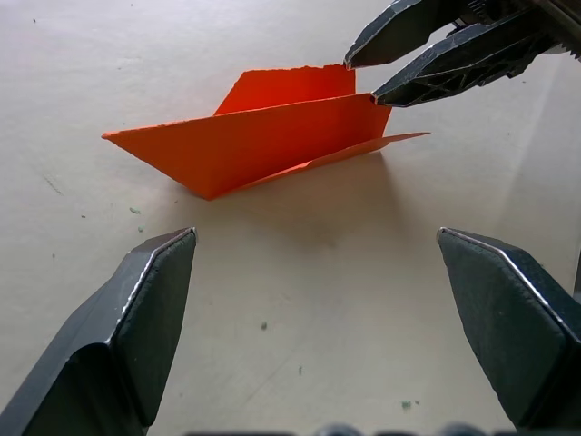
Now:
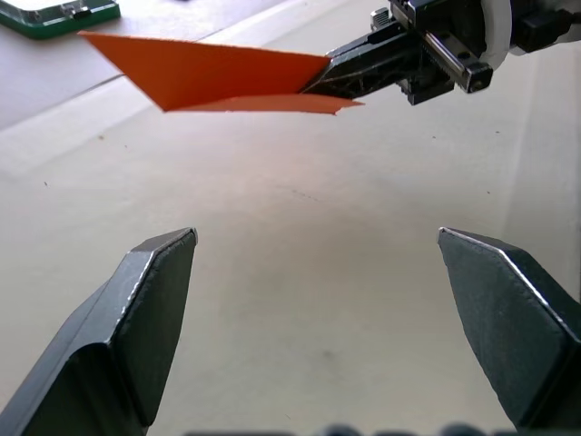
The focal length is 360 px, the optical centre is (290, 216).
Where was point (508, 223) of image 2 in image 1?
[521, 166]
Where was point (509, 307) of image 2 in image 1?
on the gripper
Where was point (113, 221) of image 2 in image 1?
[110, 86]
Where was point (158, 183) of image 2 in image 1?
[163, 60]
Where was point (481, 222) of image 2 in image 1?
[495, 159]
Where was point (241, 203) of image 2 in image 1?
hidden
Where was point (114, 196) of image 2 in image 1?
[114, 63]
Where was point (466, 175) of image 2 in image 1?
[485, 114]
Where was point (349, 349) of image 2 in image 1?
[349, 249]
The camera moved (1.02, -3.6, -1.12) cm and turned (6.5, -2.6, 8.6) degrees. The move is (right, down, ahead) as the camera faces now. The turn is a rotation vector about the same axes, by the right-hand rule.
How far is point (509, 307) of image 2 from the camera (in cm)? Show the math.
Match in image 1: it moves with the camera, so can't triangulate
Depth: about 7.1 cm
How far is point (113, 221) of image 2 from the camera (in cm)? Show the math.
Match in image 1: (110, 86)
Lens distortion: small
Corrected for the turn = (110, 86) rotated by (-6.5, 2.6, -8.6) degrees = (121, 158)
Disparity in y = 158 - 221 = -63 px
Pixels from centre = 158 - 216 = -58 px
Depth = (focal length * move down - pixels from centre * move ahead) / disparity = (360 * (-3.6) - (-58) * (-1.12)) / (-63) = (-1296 - 64.96) / (-63) = -1360.96 / (-63) = 21.6 cm
